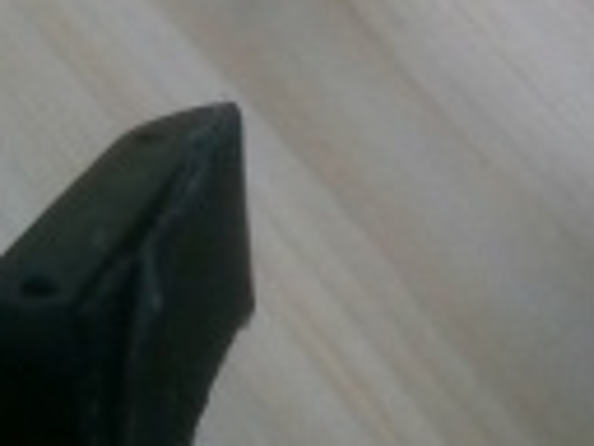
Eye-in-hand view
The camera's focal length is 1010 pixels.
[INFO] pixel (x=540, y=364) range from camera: 14.0 cm
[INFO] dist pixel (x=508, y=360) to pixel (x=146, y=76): 6.8 cm
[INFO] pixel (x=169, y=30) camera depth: 15.8 cm
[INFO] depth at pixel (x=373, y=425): 14.4 cm
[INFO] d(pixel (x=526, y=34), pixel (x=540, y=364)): 4.9 cm
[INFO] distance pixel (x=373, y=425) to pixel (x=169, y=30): 6.6 cm
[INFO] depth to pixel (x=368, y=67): 15.2 cm
